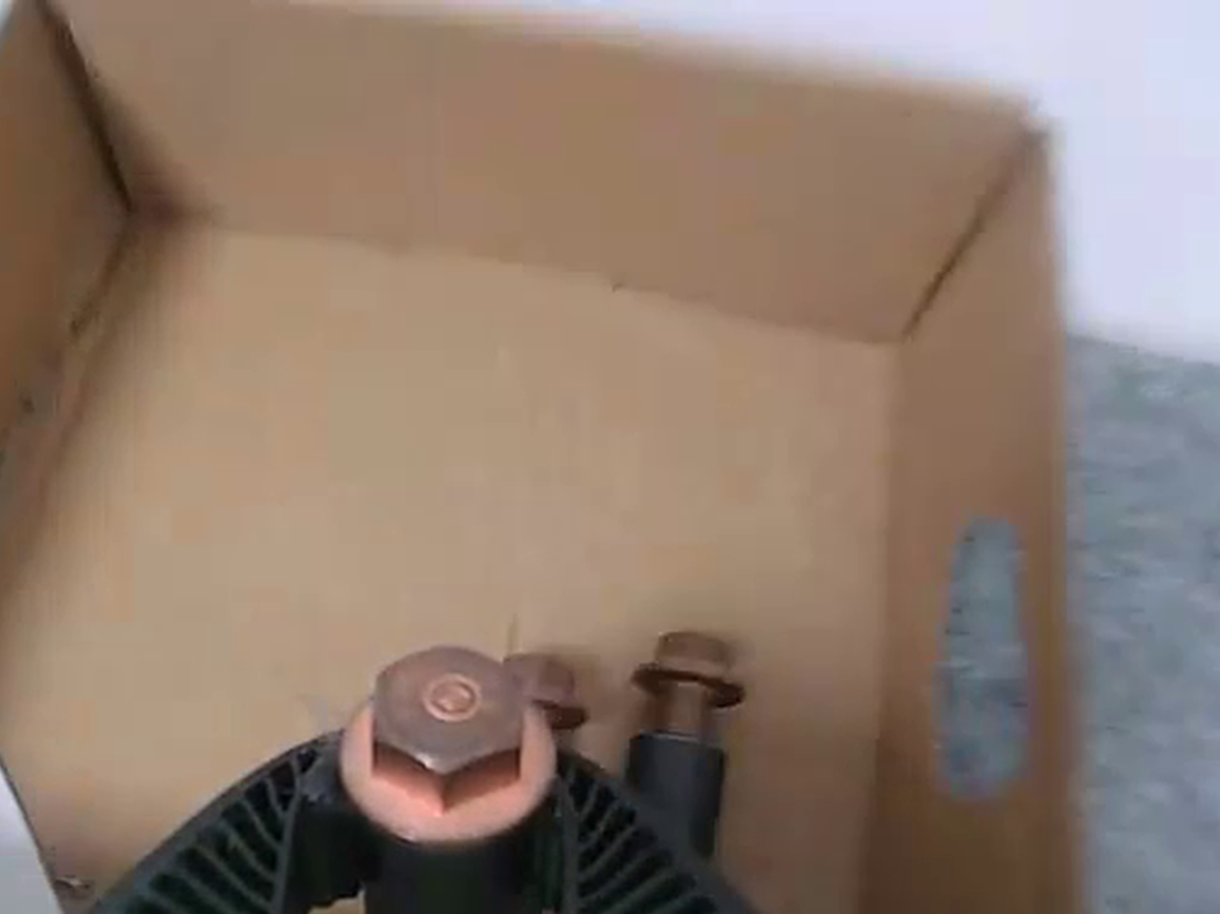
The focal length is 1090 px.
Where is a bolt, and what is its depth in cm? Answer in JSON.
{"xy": [545, 679], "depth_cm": 20.9}
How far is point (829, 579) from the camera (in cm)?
23.9
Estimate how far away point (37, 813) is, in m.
0.21
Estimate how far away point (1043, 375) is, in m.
0.19
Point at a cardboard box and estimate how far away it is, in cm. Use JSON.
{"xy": [280, 346], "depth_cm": 25.8}
